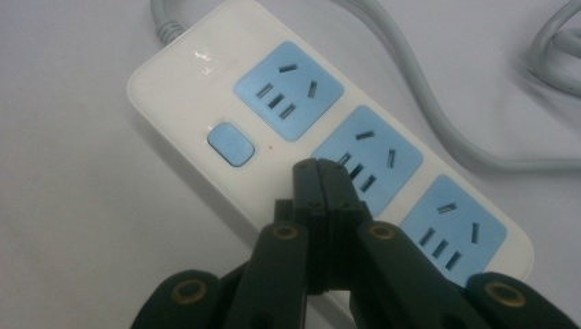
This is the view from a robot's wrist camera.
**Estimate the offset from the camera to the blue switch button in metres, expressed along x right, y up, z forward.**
(-0.022, 0.008, 0.113)

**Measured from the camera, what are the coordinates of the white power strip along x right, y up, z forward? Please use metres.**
(-0.044, 0.030, 0.117)

